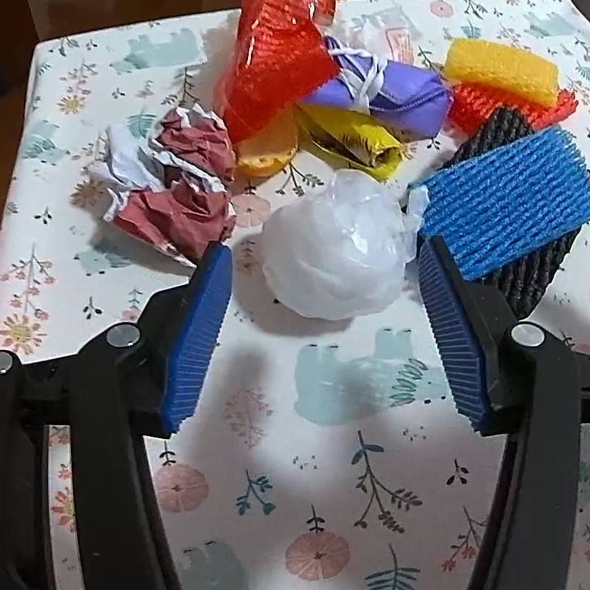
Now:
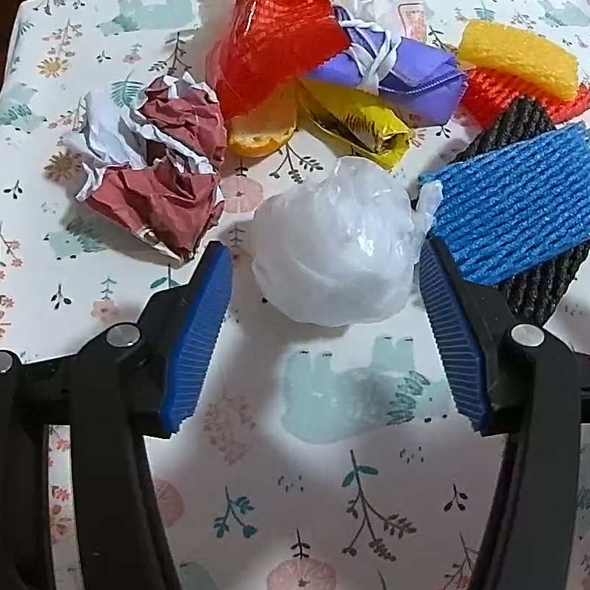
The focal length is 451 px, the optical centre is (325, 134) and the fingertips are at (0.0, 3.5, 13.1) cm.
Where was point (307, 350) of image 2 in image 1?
[315, 343]
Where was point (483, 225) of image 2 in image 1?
[468, 224]
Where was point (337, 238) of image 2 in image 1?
[334, 239]
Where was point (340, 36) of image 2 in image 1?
[331, 64]
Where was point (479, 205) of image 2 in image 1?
[463, 206]
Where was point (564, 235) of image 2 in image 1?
[545, 229]
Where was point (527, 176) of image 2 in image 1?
[507, 177]
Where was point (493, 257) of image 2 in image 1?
[478, 251]
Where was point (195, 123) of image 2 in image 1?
[206, 148]
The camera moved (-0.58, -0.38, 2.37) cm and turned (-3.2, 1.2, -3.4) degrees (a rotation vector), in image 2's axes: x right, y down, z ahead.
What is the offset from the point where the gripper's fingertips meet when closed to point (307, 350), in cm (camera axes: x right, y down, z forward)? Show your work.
Same point in image 1: (315, 343)
Lens distortion: large, but it mostly cancels out here
With the camera's turn undone = (315, 343) rotated by (3.2, -1.2, 3.4) degrees = (295, 312)
Parallax in y = 312 - 350 = -38 px
Pixels from centre = 312 - 134 = 178 px
Depth = (focal length * move down - pixels from centre * move ahead) / parallax = (451 * (-0.38) - 178 * 2.37) / (-38) = (-171.38 - 421.86) / (-38) = -593.24 / (-38) = 15.6 cm
Right of the camera ~ -0.7 cm
Down from the camera ~ 8.2 cm
From the fingertips = (right, down, depth) - fingertips = (-0.7, 8.2, 15.6) - (0.0, 3.5, 13.1) = (-0.7, 4.7, 2.5) cm
If I closed now, would that point be between the fingertips? no
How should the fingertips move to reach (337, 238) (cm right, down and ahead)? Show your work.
Same point in image 1: (334, 239)
Lens distortion: small
With the camera's turn undone = (334, 239) rotated by (3.2, -1.2, 3.4) degrees = (319, 213)
Parallax in y = 213 - 238 = -25 px
Pixels from centre = 213 - 134 = 79 px
Depth = (focal length * move down - pixels from centre * move ahead) / parallax = (451 * (-0.38) - 79 * 2.37) / (-25) = (-171.38 - 187.23) / (-25) = -358.61 / (-25) = 14.3 cm
Right of the camera = (x - centre x) * depth / focal length = (337 - 325) * 14.3 / 451 = 0.4 cm
Down from the camera = (y - centre y) * depth / focal length = (238 - 134) * 14.3 / 451 = 3.3 cm
From the fingertips = (right, down, depth) - fingertips = (0.4, 3.3, 14.3) - (0.0, 3.5, 13.1) = (0.4, -0.2, 1.2) cm
If I closed now, would that point be between the fingertips? maybe
